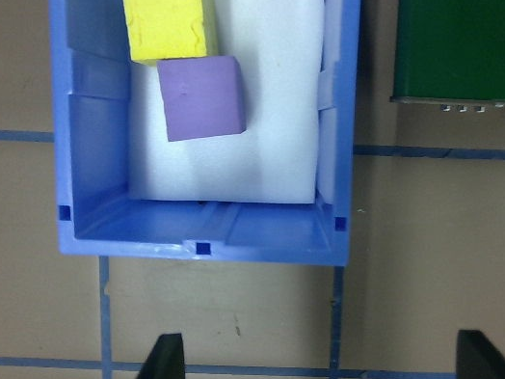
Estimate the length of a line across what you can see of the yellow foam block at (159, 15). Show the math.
True size: about 6.3 cm
Opposite edges: (126, 20), (214, 9)
Apparent size = sqrt((214 - 126)^2 + (20 - 9)^2) = 89 px
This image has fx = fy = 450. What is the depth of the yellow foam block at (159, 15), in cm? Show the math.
Depth = focal length * true size / apparent size = 450 * 6.3 / 89 = 31.9 cm
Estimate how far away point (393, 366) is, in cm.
45.0
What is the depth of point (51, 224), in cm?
41.2
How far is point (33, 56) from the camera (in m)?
0.378
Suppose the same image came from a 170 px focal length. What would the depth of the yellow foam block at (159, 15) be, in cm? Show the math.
Depth = focal length * true size / apparent size = 170 * 6.3 / 89 = 12.0 cm
